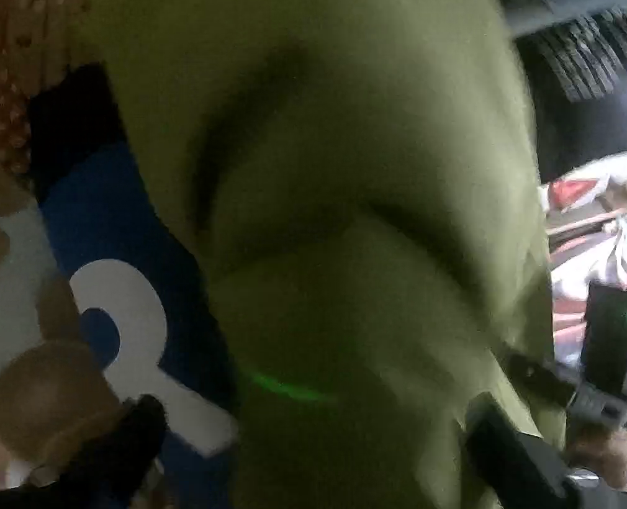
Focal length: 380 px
From this vantage point, how far off is the point at column 211, row 443? I need it in centimeters. Number only.
=> 16.0
Work out how far the point at column 567, row 153 is from the camera's viewpoint. I need it in centimeters. Number only.
=> 48.9
Depth estimate for the point at column 579, row 77, please. I need it in centimeters. Number only.
=> 42.2
What's the camera depth reading for the point at column 476, row 429? I need it in centimeters. Number only.
=> 9.7
depth of the point at column 582, row 252
I need it in centimeters. Number only.
=> 209.6
Tell me the distance from the viewpoint to the point at column 601, row 273. I need it in centimeters. Number only.
=> 203.2
